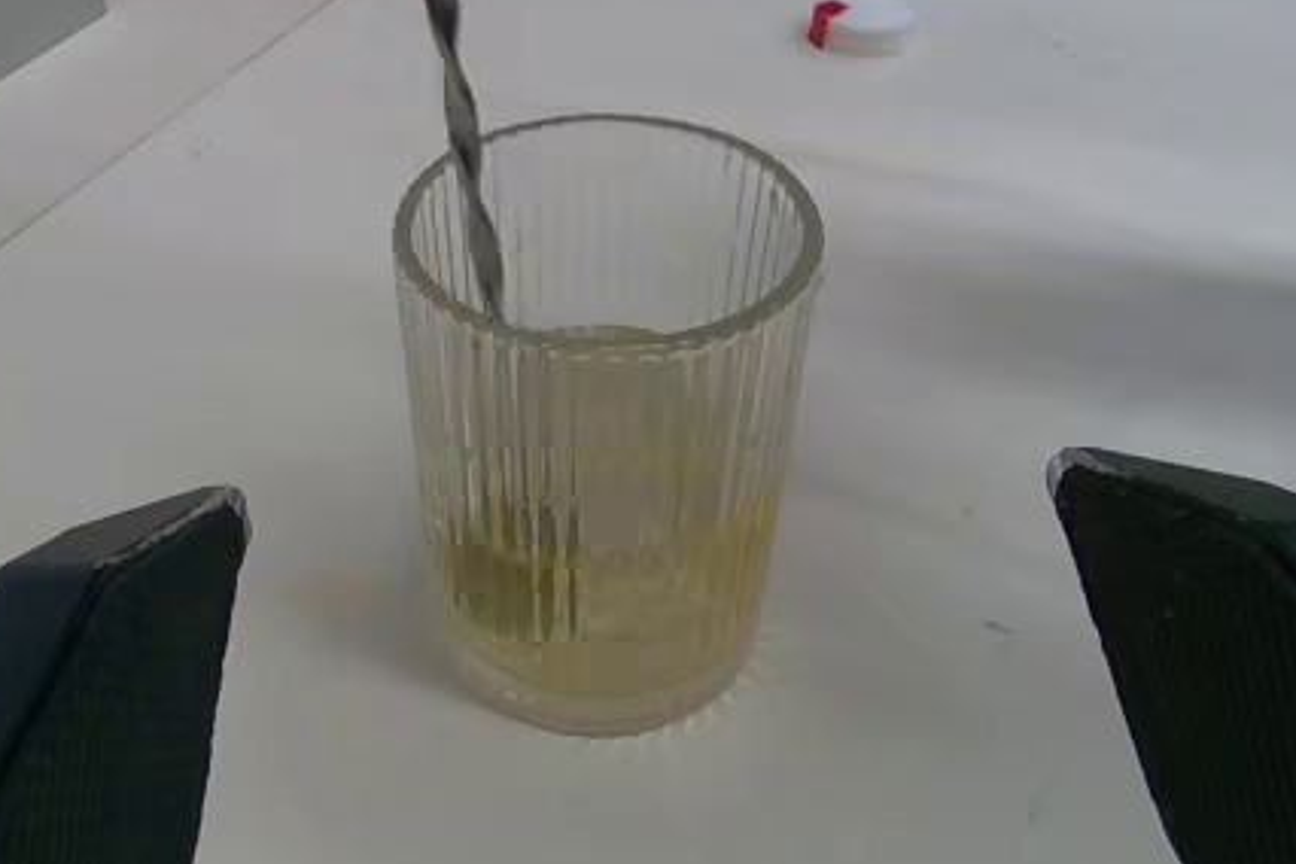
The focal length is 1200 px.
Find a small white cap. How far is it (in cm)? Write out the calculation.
Pixel: (862, 25)
Edge pixels: (810, 22), (914, 22)
Size in pixels = 914 - 810 = 104 px
True size ≈ 3.8 cm
Depth = focal length · true size / size in pixels = 1200 · 3.8 / 104 = 43.8 cm
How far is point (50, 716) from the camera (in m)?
0.064
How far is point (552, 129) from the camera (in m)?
0.214
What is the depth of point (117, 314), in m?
0.329
